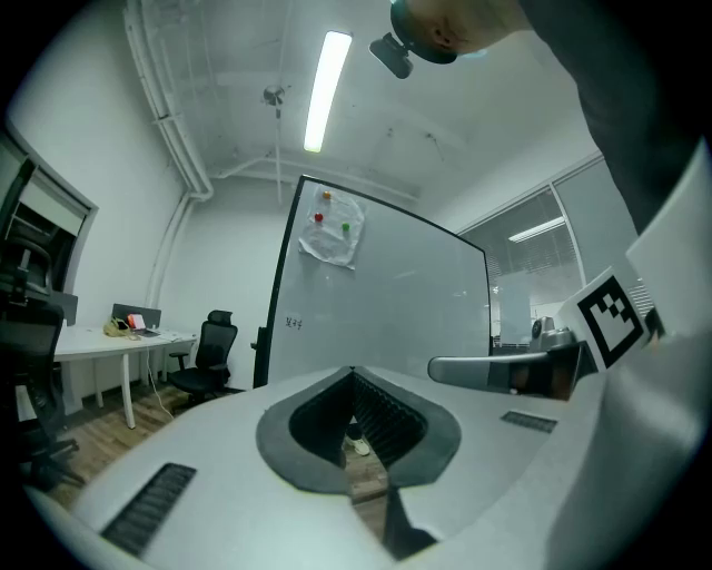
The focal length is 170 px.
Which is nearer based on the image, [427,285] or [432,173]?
[427,285]

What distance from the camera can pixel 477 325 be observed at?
82.5 cm

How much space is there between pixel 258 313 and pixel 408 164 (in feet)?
10.537

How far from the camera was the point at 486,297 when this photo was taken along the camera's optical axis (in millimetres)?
911

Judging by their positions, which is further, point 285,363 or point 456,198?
point 456,198

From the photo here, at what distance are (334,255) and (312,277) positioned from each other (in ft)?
0.359

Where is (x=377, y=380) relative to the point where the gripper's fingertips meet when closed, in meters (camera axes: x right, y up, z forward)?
(0.005, 0.001, -0.025)

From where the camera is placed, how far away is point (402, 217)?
72.1 centimetres

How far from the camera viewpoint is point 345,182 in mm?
2530

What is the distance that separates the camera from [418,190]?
2846 millimetres

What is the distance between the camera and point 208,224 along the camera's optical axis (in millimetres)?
1960

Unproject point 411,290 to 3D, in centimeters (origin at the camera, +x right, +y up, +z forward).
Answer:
(23.1, -2.0, 66.6)

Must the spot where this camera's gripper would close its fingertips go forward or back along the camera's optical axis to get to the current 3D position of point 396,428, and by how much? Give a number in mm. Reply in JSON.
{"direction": "back", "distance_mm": 46}

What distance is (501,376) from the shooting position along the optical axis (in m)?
0.085

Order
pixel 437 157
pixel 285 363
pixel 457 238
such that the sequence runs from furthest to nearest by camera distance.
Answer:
pixel 437 157
pixel 457 238
pixel 285 363

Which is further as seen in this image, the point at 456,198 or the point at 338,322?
the point at 456,198

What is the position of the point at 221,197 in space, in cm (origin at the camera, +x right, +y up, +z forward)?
(-210.9, 139.5, 208.3)

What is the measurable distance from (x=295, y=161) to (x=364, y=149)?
1064 mm

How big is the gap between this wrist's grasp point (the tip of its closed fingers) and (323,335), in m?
0.419

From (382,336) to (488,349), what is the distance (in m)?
0.818

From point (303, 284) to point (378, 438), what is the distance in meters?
0.474

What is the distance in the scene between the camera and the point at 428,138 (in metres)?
1.824

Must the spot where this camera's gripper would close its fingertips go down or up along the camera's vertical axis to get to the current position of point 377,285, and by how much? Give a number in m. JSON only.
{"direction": "up", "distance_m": 0.052}

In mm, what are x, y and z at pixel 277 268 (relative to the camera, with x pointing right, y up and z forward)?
(-235, 50, 484)

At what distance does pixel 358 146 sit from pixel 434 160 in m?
1.208

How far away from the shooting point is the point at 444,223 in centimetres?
231.9

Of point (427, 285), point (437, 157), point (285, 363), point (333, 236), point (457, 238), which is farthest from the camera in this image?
point (437, 157)
